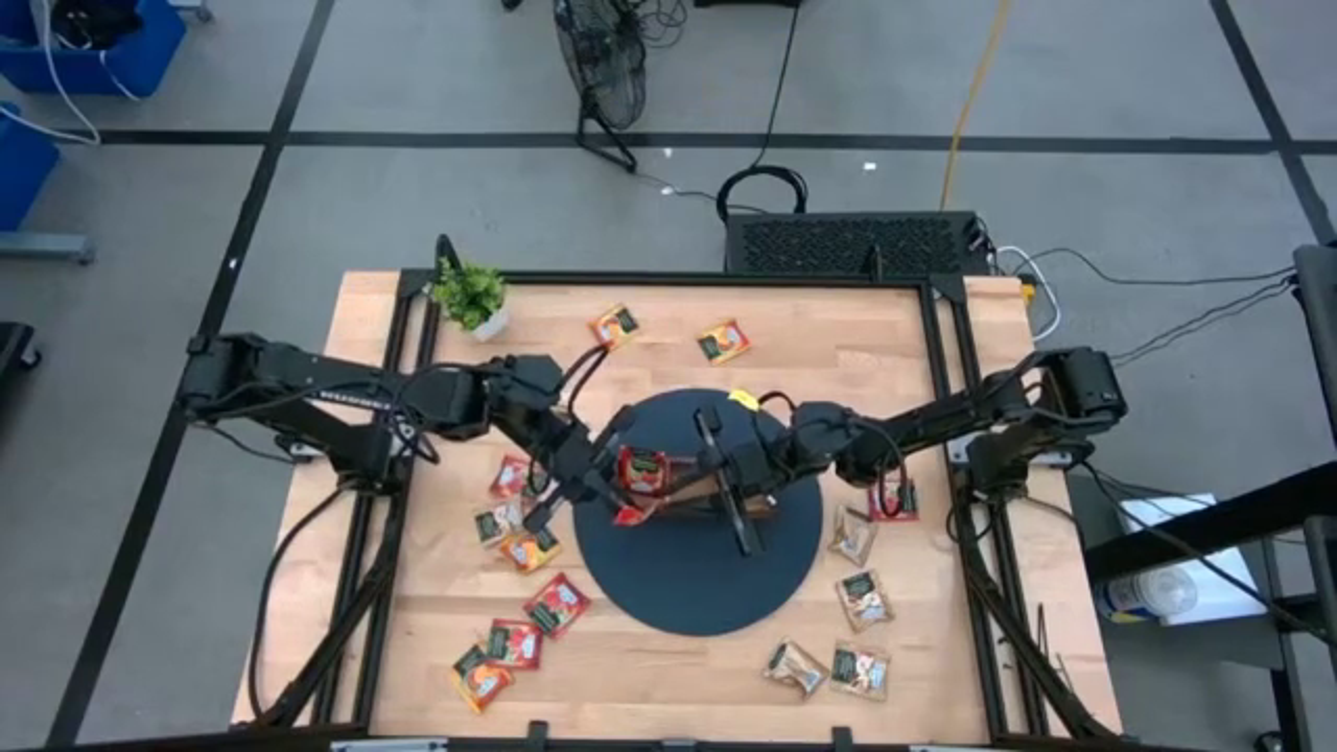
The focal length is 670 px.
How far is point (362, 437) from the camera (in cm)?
90.0
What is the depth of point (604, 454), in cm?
76.3
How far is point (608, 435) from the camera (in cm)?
76.5
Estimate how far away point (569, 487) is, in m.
0.75
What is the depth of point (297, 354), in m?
0.68
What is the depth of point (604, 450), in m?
0.77
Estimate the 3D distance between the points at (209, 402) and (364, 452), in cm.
24.2
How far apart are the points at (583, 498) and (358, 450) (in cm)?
35.3
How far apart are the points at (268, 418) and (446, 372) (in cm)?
21.6
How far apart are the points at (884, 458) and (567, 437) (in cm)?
35.9
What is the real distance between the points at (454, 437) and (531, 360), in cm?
14.0
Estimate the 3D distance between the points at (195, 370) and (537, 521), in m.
0.38
